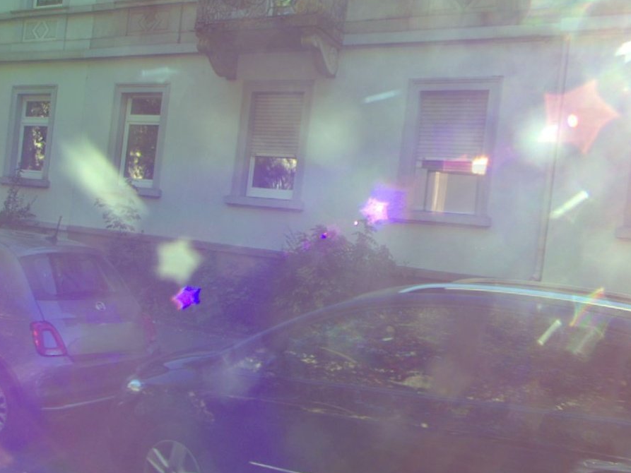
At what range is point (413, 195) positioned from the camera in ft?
34.5

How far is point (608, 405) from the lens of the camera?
3166 mm

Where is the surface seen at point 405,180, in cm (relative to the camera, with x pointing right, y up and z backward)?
(129, 78, -1046)

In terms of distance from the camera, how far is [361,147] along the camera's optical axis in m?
10.7

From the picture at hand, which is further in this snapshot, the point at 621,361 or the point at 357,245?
the point at 357,245

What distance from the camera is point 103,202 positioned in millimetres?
12827

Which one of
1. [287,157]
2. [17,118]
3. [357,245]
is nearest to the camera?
[357,245]

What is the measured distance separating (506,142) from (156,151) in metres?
7.88

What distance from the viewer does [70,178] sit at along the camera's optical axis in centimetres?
1348

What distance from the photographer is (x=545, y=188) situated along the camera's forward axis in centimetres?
955

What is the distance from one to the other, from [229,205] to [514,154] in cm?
462

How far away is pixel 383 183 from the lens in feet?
34.8

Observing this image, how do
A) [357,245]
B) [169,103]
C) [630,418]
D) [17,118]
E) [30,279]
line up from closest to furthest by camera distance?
[630,418] → [30,279] → [357,245] → [169,103] → [17,118]

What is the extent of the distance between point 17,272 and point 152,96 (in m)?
8.38

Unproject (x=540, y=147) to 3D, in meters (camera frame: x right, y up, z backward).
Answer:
(2.97, 1.14, -9.65)

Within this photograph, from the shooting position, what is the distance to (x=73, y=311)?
5.15m

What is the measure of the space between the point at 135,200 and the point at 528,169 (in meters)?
6.84

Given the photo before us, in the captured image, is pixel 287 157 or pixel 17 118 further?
pixel 17 118

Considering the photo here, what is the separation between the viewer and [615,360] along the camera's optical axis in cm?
323

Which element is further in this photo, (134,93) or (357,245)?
(134,93)

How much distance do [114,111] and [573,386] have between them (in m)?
11.4

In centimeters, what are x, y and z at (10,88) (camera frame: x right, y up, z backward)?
(-646, 302, -1441)

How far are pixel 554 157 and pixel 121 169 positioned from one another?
7745 mm
